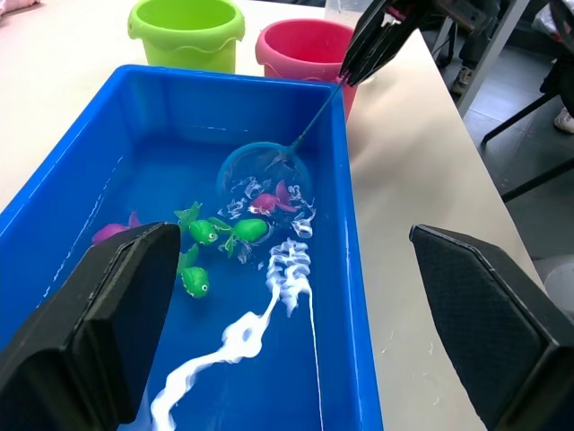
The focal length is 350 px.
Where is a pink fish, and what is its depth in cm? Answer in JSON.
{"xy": [264, 204], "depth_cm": 25.5}
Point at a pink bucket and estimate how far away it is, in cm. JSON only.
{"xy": [306, 49], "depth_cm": 36.3}
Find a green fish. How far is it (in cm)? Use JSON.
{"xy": [202, 229], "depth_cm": 23.1}
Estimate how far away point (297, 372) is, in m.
0.193
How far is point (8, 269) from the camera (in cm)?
17.6
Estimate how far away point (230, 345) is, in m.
0.197
